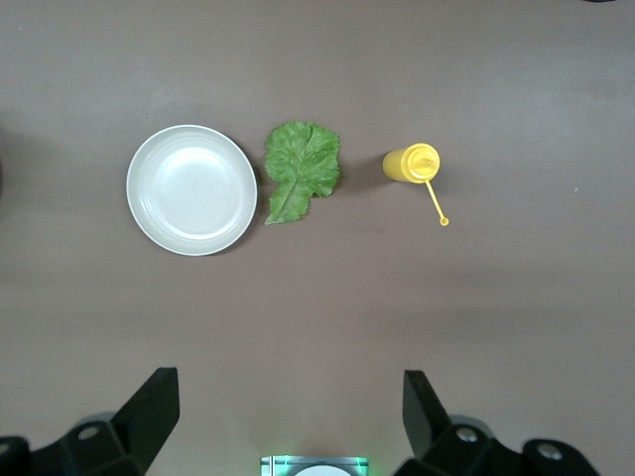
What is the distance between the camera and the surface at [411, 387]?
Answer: ~0.135 m.
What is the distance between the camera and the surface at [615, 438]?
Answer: ~0.683 m.
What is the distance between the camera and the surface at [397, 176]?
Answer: ~0.511 m.
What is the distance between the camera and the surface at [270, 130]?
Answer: ~0.592 m.
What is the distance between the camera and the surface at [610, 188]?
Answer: ~0.604 m.
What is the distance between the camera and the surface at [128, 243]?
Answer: ~0.623 m.
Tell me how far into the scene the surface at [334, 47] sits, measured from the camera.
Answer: ~0.569 m.
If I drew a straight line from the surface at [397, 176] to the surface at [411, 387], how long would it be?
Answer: ~0.407 m.
